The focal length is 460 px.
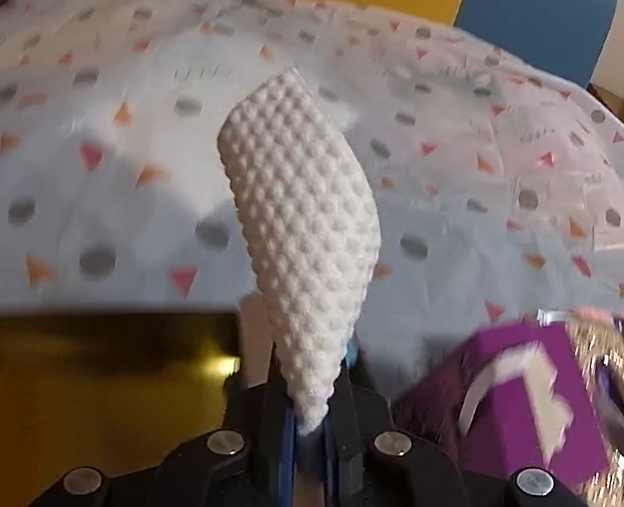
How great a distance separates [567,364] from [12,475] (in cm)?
33.7

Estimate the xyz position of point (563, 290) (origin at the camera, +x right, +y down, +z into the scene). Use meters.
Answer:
(0.297, 0.047, 0.486)

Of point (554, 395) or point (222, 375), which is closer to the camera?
point (554, 395)

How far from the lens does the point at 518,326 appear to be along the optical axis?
0.24 meters

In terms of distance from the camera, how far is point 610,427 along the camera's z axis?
246 mm

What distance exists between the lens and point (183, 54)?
0.51 m

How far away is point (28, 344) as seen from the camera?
272mm

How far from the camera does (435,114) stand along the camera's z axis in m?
0.68

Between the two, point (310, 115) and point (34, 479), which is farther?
point (34, 479)

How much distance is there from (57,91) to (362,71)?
18.85 inches

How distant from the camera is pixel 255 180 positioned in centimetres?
9.0

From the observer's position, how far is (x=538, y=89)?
2.421 feet

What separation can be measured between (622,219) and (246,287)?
0.56m

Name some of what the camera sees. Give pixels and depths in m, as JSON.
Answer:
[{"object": "dimpled white cloth", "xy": [303, 224], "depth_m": 0.085}]

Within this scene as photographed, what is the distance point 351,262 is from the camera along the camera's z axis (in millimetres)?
87

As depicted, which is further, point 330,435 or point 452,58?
point 452,58

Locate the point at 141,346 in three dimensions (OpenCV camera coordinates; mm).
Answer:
(-117, 65, 297)

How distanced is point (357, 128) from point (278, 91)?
1.663 feet
